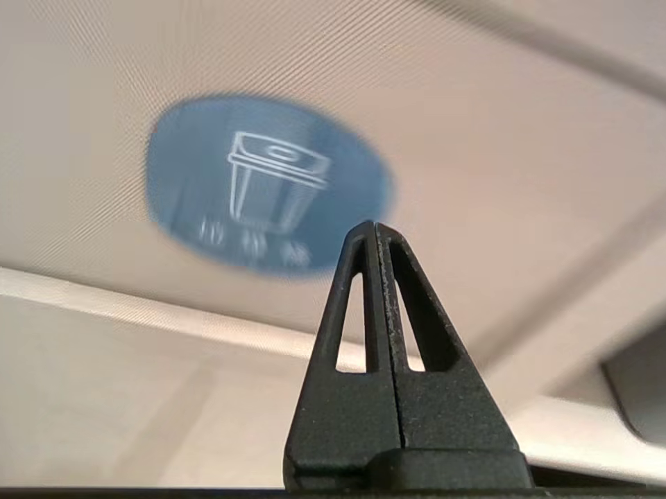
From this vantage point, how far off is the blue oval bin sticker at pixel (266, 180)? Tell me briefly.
Estimated at 0.18 m.

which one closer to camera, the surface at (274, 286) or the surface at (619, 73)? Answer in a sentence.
That's the surface at (619, 73).

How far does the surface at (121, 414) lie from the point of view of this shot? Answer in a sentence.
It's 0.31 m away.

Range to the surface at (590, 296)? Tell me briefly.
Roughly 0.22 m from the viewpoint.

